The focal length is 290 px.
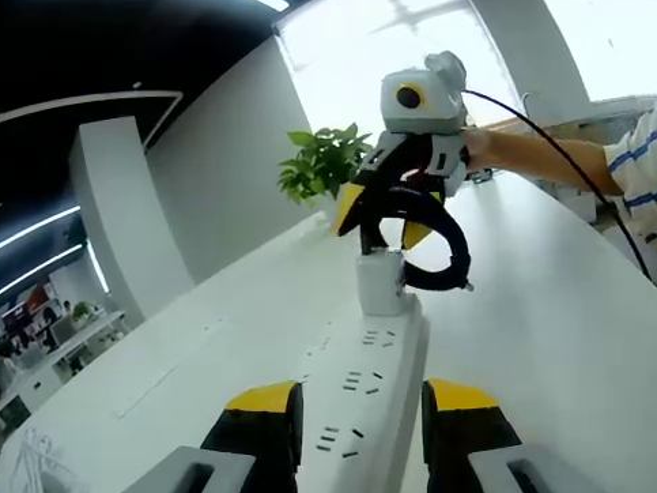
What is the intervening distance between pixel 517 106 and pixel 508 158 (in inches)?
78.70

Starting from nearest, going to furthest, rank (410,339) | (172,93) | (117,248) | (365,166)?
(410,339) < (365,166) < (117,248) < (172,93)

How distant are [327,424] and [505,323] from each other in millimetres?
152

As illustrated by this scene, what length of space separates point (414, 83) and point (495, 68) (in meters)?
2.164

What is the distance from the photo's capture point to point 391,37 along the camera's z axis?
71.39 inches

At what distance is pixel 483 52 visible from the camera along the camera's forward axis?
5.214 ft

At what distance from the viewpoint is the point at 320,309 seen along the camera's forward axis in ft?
1.222

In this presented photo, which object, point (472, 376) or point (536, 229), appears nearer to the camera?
point (472, 376)

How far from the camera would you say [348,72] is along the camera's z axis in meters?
2.052

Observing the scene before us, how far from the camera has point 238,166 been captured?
8.660 feet

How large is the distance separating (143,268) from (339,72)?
94.27 inches

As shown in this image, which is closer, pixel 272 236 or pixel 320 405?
pixel 320 405

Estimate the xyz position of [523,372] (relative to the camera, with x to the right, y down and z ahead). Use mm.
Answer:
(118, 78, 136)

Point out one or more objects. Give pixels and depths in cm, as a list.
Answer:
- potted plant [321, 164]: 88.4 cm
- power strip [361, 405]: 15.0 cm
- white desk [561, 342]: 13.7 cm
- white charger [378, 279]: 22.2 cm

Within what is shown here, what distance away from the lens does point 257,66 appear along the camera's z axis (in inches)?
87.80

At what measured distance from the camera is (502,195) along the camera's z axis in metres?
0.521

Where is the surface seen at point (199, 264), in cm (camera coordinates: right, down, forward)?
(-160.6, 22.0, 331.8)

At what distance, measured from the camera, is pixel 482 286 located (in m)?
0.252
